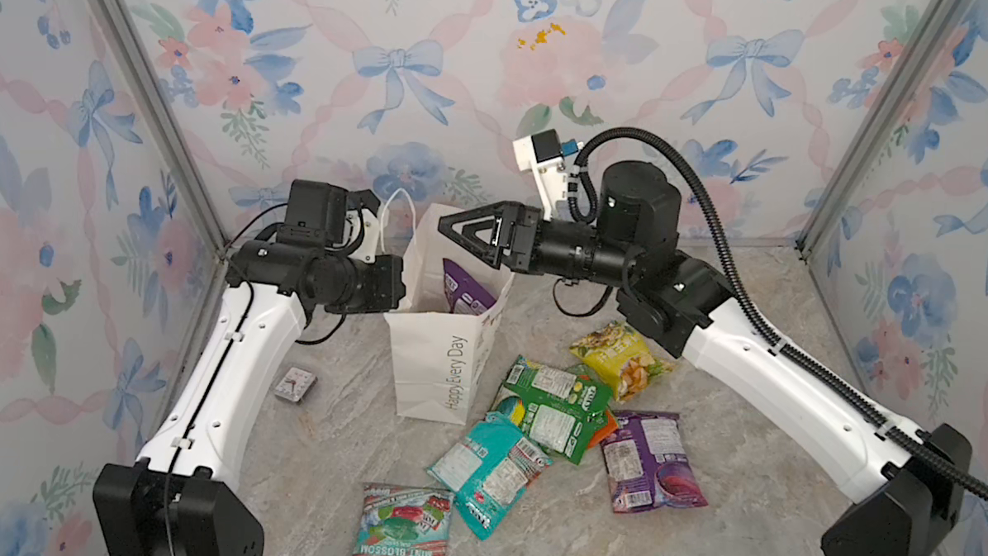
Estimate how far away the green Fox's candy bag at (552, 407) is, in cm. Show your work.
Real size ≈ 13.0 cm
Endpoints: (535, 445), (568, 369)
Size in the image = sqrt((568 - 535)^2 + (445 - 369)^2) = 83 px
Focal length ≈ 620 px
Depth = focal length * real size / size in the image = 620 * 13.0 / 83 = 97.1 cm
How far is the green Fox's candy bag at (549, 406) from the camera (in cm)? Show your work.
Real size ≈ 15.4 cm
Endpoints: (503, 387), (595, 426)
Size in the image = sqrt((595 - 503)^2 + (426 - 387)^2) = 100 px
Depth = focal length * real size / size in the image = 620 * 15.4 / 100 = 95.5 cm
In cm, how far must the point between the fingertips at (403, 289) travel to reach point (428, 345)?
8.2
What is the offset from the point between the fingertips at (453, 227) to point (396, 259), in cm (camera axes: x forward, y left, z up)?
5.6, 6.8, -3.0
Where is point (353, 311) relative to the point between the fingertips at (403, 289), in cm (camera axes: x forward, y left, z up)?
-8.8, 4.8, -2.8
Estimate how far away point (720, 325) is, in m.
0.528
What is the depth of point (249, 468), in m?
0.928
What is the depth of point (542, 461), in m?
0.915
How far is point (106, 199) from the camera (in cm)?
90.8
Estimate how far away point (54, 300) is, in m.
0.779
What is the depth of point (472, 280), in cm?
95.6
